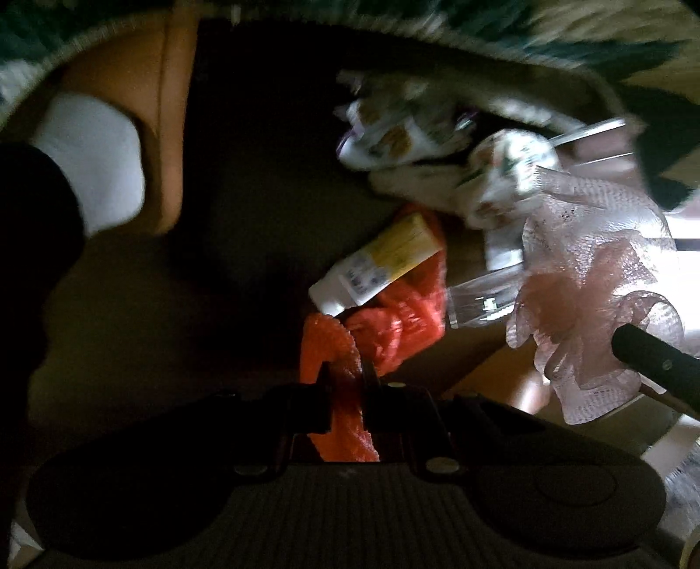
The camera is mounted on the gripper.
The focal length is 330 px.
Query: Depth of the wooden leg @ (171, 131) from the viewer, in cm?
Result: The wooden leg @ (171, 131) sits about 19.5cm away.
Query: If you stretched a string from the orange plastic bag @ (394, 324) straight to the wooden leg @ (171, 131), how long would it be, in cm?
Result: Close to 27.2cm.
Query: What distance separates the point at (491, 281) from the point at (495, 131), in cm?
Result: About 18.9cm.
Query: distance from camera to the point at (531, 115), in cm?
Result: The depth is 27.8cm.
Query: So which is further, the point at (488, 254) or the point at (180, 170)?
Result: It's the point at (488, 254).
Query: what depth is the orange plastic bag @ (394, 324) at
I need it in cm.
Result: 33.5cm from the camera.
Query: Please tell me the depth of the point at (82, 296) as seen from the camera. I need it in cm.
Result: Depth: 29.9cm.
Query: How far is it from the point at (531, 115) over to the point at (180, 170), in cm?
Result: About 35.2cm apart.
